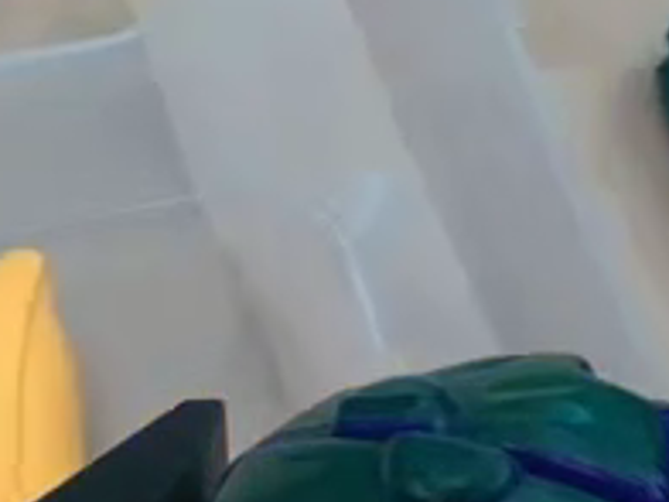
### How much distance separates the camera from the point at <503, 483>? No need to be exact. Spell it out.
seventy-three millimetres

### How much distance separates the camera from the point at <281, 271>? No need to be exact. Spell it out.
two hundred eighteen millimetres

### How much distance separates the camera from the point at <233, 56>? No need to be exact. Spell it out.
two hundred thirty-four millimetres

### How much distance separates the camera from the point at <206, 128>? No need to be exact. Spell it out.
two hundred twenty-seven millimetres

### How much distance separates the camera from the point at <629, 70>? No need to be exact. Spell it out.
two hundred forty-eight millimetres

